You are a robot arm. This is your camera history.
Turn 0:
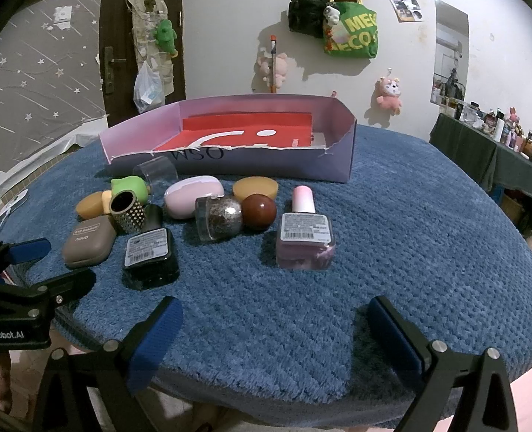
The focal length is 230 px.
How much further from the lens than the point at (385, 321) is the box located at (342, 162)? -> 12.4 cm
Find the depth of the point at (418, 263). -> 12.8 cm
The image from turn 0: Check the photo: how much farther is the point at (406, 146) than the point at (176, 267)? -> 23.8 cm
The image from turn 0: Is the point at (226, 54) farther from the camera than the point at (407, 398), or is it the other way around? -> the point at (226, 54)
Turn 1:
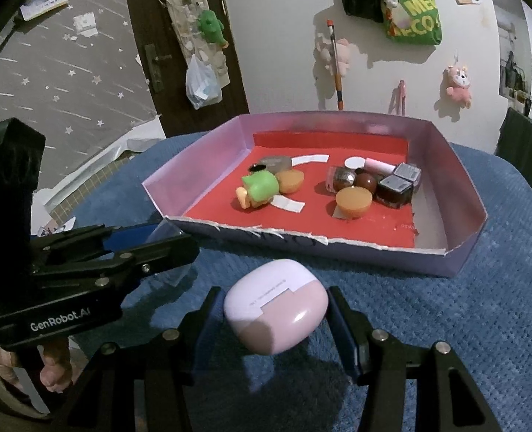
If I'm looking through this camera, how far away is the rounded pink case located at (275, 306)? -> 9.7 cm
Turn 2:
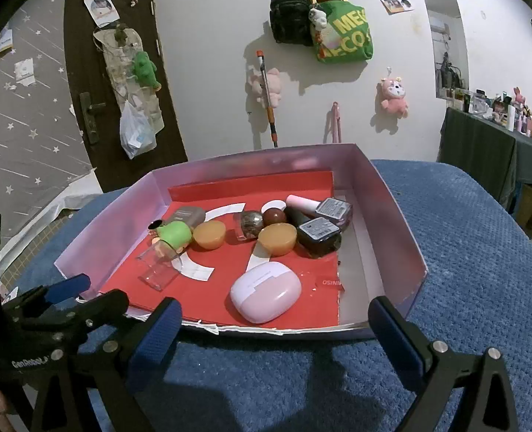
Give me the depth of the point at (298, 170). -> 29.9 cm
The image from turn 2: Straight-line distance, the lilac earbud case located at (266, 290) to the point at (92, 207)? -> 59.5 cm
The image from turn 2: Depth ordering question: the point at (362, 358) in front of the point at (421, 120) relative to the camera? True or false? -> true
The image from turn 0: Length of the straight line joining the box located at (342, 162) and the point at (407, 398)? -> 19.8 cm
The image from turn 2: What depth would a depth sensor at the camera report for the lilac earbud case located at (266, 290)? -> 15.3 cm
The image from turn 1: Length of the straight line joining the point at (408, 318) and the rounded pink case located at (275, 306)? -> 10.7 cm
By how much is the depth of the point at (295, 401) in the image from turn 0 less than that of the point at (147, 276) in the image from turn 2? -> 14.7 cm
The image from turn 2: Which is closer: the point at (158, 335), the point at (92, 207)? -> the point at (158, 335)
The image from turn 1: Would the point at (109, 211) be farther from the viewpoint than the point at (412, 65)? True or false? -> false
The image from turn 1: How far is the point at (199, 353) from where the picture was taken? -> 7.0 cm
